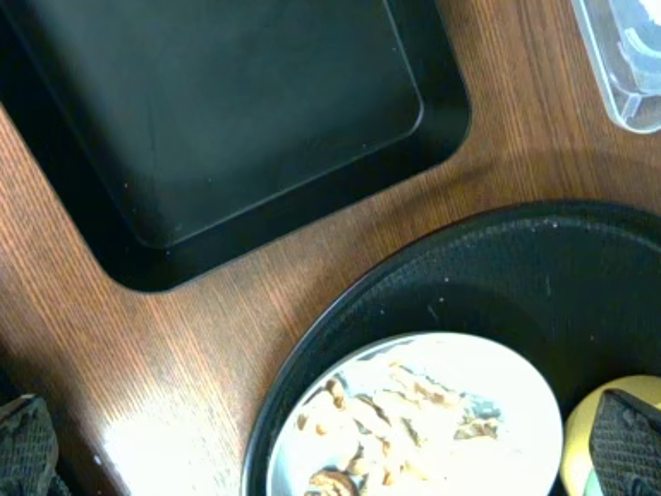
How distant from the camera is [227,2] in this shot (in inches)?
10.46

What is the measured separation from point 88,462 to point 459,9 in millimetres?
327

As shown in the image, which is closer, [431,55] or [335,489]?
[431,55]

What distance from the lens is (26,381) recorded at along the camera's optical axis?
1.002 ft

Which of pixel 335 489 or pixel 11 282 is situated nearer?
pixel 11 282

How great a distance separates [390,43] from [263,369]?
0.20 m

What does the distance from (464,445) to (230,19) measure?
0.29m

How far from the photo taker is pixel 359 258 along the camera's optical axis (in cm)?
31.8

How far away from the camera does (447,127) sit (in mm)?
289

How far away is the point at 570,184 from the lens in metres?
0.33

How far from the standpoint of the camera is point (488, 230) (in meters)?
0.32

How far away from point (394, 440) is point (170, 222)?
0.19 metres

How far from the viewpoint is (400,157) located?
0.969 feet

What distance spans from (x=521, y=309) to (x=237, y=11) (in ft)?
0.78

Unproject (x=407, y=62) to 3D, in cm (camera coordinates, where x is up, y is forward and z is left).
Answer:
(9.7, 28.9, -4.0)

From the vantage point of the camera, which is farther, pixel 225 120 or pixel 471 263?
pixel 471 263

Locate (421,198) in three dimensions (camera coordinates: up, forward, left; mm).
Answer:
(28, 314, -51)

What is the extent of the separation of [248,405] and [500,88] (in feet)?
0.76

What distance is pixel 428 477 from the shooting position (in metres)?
0.36

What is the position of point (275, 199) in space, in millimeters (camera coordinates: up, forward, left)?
(26, 298, 29)

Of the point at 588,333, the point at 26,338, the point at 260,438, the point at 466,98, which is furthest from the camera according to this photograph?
the point at 588,333

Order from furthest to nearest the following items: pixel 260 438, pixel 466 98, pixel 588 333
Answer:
pixel 588 333
pixel 260 438
pixel 466 98

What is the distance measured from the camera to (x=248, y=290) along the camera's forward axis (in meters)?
0.31
